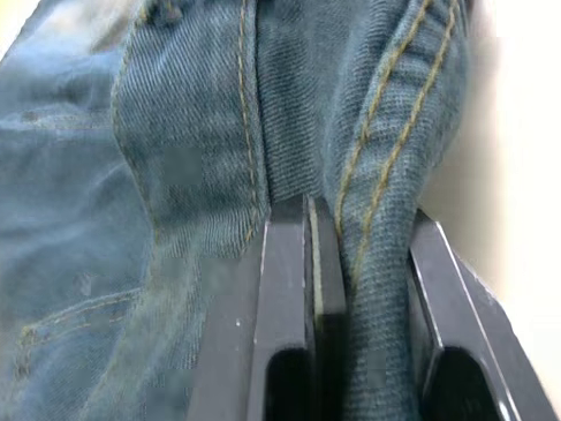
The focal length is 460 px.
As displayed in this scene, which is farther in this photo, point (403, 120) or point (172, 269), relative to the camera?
point (172, 269)

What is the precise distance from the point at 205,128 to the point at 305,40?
1.19 inches

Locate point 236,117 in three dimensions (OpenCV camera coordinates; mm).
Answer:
(-10, -21, 102)

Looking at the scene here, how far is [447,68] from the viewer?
79 millimetres

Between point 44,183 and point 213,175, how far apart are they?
0.103 m

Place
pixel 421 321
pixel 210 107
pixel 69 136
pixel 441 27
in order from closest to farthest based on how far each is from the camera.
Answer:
1. pixel 421 321
2. pixel 441 27
3. pixel 210 107
4. pixel 69 136

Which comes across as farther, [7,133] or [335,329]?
[7,133]

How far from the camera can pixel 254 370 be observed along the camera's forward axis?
54 millimetres

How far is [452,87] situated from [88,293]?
121 mm

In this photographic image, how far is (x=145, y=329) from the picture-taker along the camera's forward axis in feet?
0.380

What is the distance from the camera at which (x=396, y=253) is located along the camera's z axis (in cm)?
6.5

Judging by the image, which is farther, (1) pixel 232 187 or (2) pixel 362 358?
(1) pixel 232 187

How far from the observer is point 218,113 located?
104mm

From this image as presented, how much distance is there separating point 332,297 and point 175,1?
0.285 feet

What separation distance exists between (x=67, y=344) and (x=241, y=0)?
0.111m

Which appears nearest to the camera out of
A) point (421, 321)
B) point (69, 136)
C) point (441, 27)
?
point (421, 321)

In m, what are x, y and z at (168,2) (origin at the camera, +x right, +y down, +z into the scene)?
(-0.028, -0.051, 0.112)

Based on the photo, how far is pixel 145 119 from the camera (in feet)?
0.363

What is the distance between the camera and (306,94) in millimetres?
99

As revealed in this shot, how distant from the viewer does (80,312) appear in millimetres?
143

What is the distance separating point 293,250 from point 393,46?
41 mm

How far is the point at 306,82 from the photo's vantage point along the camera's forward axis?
0.099 metres

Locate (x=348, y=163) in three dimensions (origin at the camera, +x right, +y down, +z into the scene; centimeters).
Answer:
(1.1, -0.8, 7.3)
